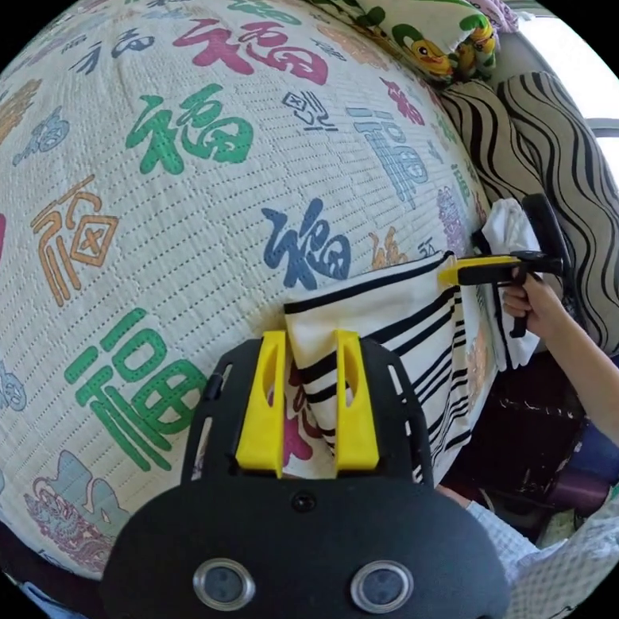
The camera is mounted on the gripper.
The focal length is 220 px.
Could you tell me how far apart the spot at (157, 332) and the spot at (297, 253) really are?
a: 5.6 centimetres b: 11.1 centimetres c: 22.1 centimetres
b
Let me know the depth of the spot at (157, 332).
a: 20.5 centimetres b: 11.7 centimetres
b
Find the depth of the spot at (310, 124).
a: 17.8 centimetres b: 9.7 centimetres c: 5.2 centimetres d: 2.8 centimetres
a
